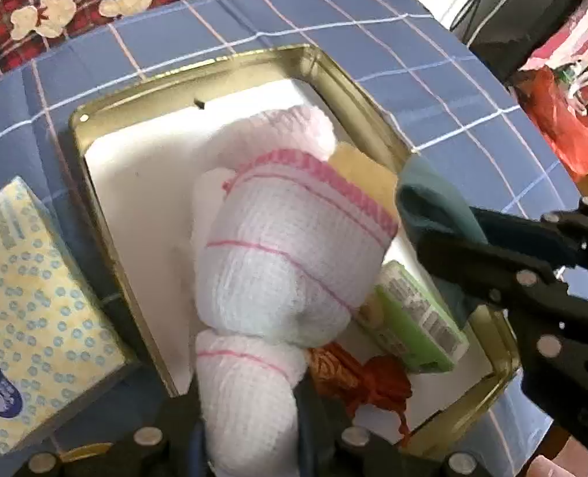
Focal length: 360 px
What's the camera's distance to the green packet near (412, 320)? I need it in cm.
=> About 18 cm
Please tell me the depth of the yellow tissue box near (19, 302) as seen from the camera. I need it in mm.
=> About 132 mm
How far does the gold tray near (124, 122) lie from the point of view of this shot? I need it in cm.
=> About 23 cm
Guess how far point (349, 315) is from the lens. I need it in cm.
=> About 11 cm
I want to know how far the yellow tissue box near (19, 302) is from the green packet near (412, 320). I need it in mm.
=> About 203 mm
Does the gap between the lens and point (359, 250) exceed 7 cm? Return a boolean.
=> True
